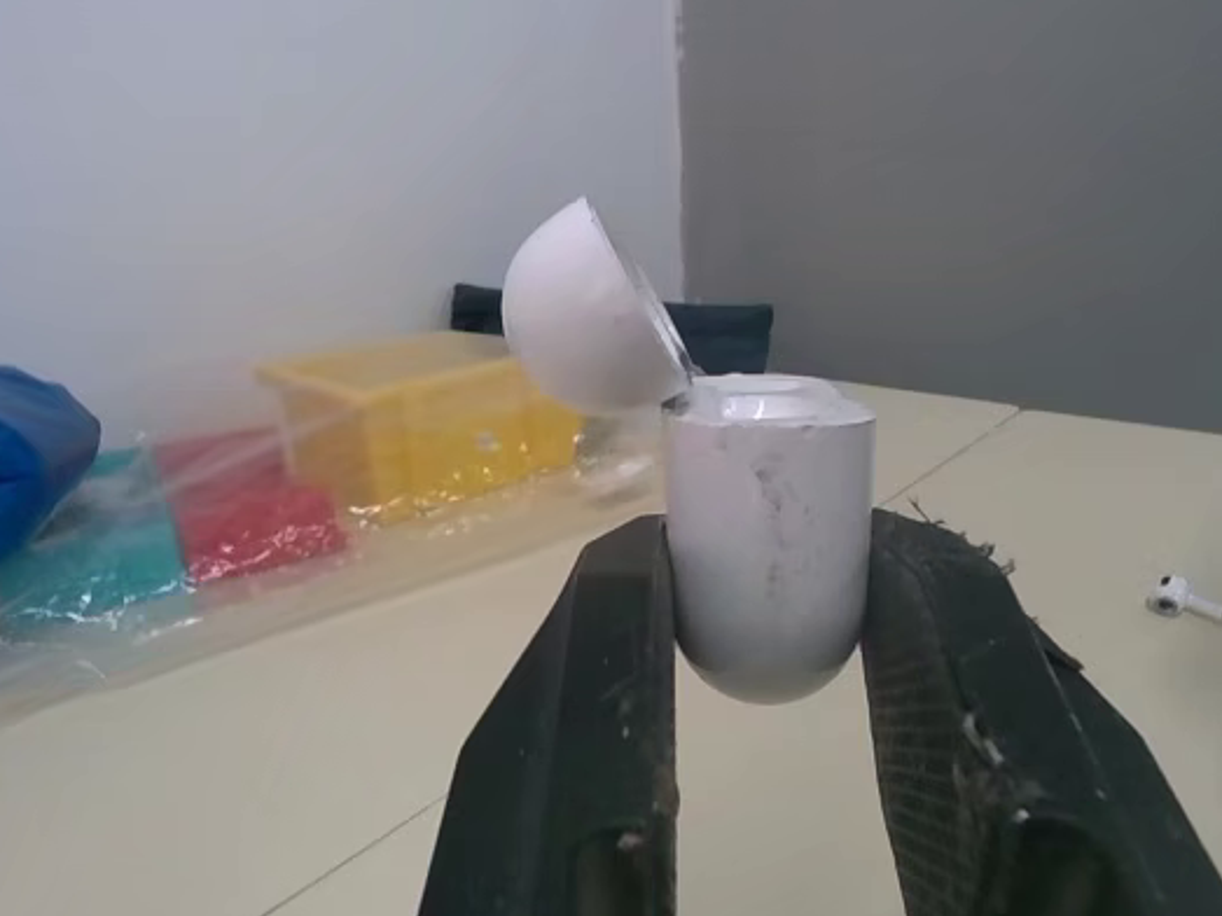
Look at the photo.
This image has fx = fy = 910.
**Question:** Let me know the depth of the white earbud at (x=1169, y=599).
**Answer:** About 37.6 centimetres.

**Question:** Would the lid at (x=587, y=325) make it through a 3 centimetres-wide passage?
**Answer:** Yes.

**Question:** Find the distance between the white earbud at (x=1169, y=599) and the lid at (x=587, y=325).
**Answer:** About 36.0 centimetres.

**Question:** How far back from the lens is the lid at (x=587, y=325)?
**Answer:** About 9.0 centimetres.

